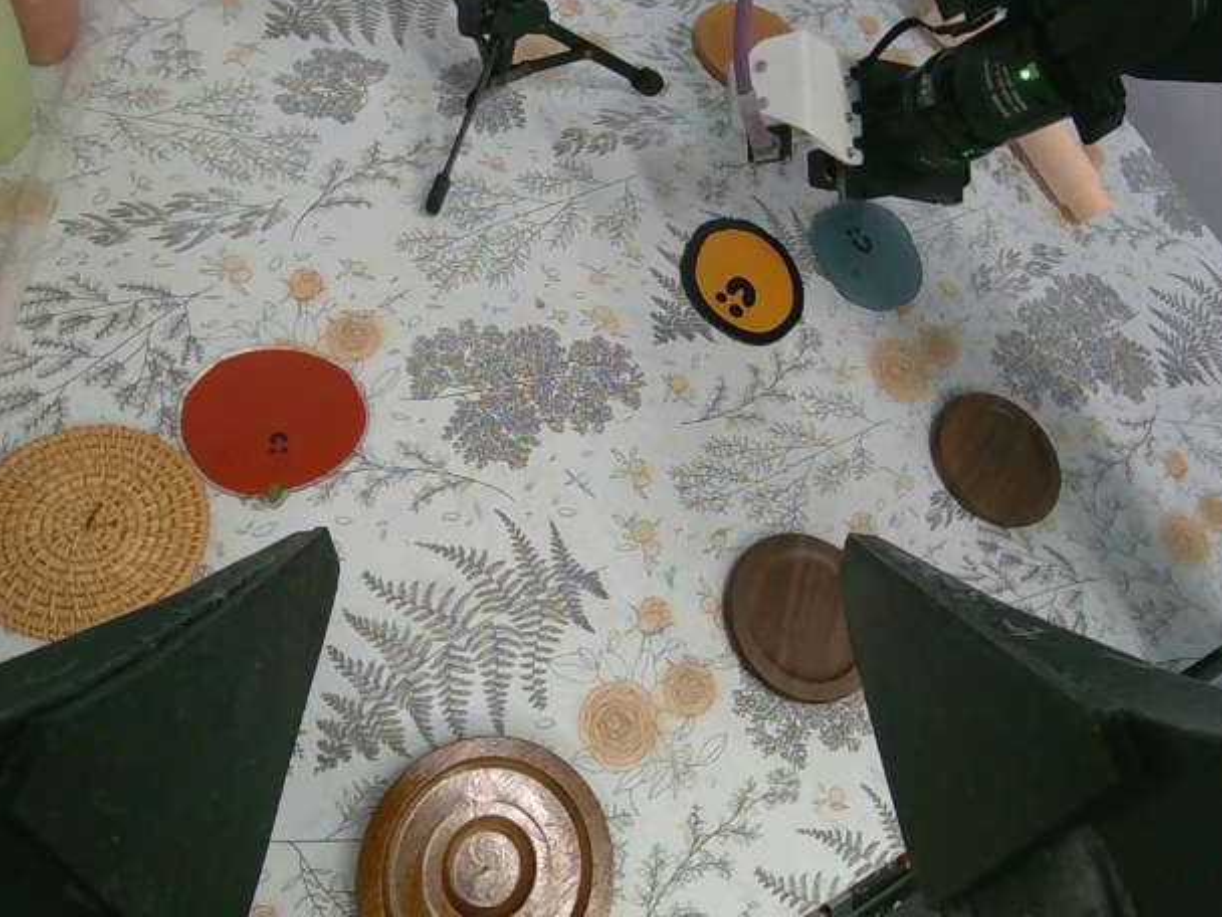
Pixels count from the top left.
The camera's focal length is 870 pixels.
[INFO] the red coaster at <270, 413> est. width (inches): 3
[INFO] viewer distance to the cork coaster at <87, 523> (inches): 15
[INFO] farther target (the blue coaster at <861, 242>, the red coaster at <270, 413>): blue coaster
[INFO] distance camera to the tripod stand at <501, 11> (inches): 19
